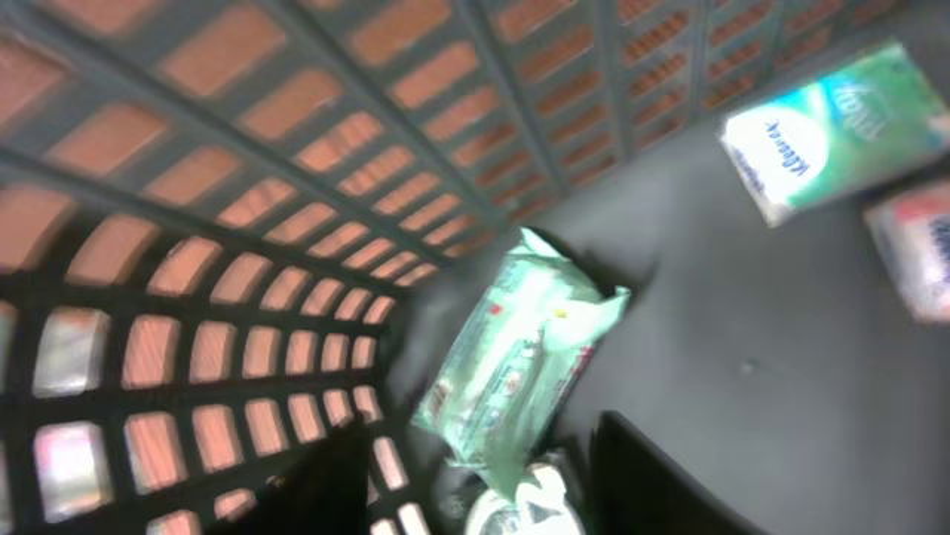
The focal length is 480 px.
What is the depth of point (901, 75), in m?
0.20
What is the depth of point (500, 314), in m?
0.23
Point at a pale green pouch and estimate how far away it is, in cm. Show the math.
Position in the image: (542, 317)
Endpoints: (456, 464), (574, 266)
Apparent size = √((574 − 456)² + (464 − 266)²) = 230 px
True size ≈ 10.6 cm
Depth = focal length × true size ÷ apparent size = 480 × 10.6 ÷ 230 = 22.1 cm
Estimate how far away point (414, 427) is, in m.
0.27
